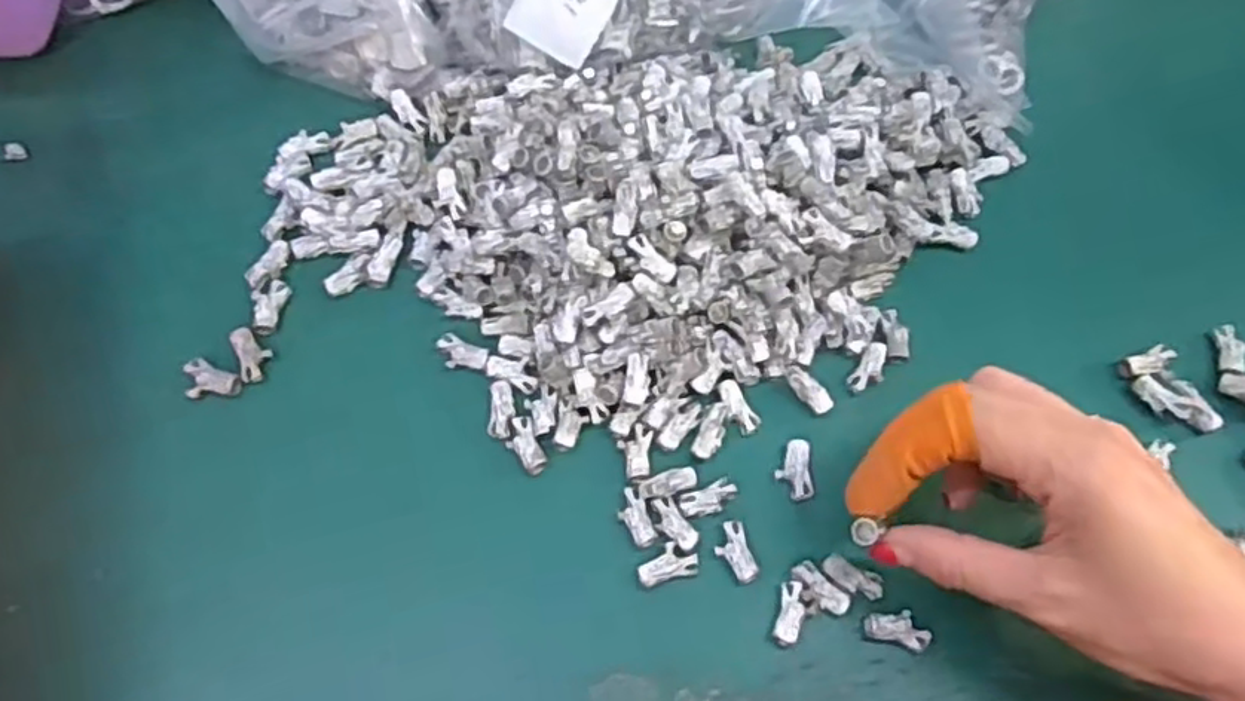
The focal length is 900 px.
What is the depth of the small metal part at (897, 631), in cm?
32.4
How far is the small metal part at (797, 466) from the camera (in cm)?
34.7
